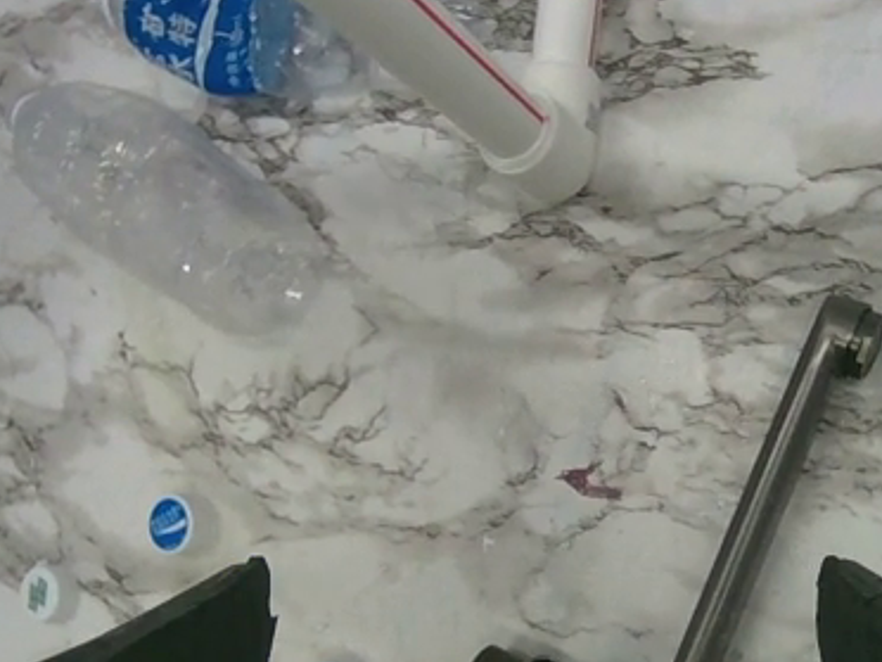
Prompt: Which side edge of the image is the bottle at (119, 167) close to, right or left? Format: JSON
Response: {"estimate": "left"}

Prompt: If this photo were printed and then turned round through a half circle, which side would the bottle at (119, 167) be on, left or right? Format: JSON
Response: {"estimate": "right"}

